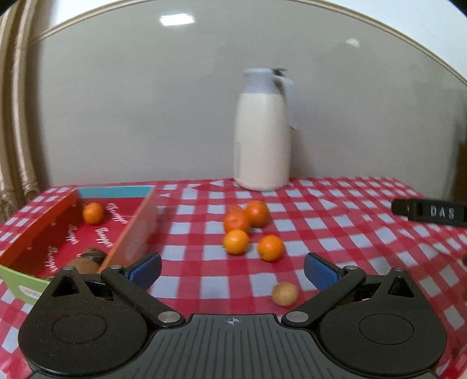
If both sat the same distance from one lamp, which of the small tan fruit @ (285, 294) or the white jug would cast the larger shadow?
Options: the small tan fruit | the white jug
the white jug
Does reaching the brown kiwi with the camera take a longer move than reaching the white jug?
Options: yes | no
no
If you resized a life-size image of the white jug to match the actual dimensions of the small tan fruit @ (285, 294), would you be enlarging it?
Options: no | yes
no
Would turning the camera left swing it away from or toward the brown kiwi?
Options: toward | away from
toward
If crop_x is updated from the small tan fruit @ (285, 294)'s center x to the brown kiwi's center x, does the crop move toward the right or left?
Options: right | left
left
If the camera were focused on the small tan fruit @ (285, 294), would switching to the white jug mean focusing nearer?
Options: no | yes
no
